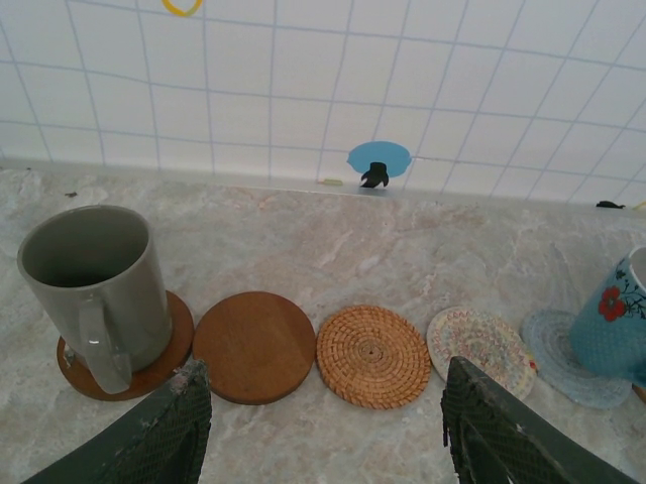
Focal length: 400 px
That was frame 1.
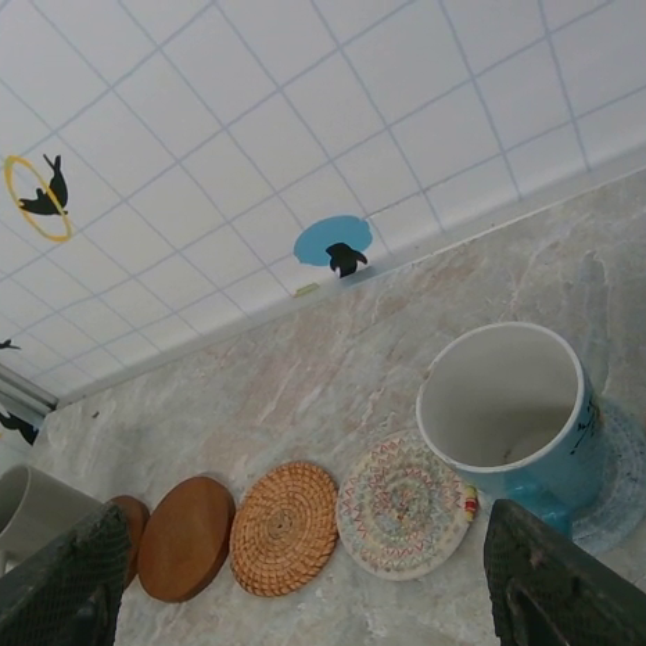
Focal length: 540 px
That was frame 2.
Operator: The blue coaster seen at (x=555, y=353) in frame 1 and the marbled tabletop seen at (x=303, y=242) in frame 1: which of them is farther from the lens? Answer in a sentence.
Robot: The marbled tabletop, it's more distant.
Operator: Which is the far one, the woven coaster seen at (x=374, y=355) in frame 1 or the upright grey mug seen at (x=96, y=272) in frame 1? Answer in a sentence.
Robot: That would be the woven coaster.
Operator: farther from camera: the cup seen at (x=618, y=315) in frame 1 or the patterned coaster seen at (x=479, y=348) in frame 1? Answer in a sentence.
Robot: The patterned coaster is more distant.
